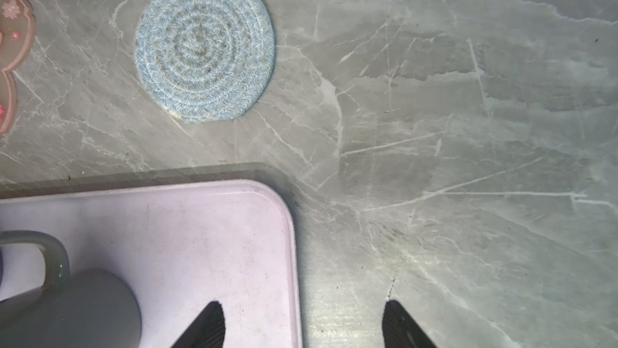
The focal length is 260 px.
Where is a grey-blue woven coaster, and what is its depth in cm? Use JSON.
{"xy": [203, 35], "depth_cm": 19.1}
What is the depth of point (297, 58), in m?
0.190
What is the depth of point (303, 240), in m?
0.186
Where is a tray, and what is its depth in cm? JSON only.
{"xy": [195, 242], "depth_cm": 19.1}
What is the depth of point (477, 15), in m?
0.177
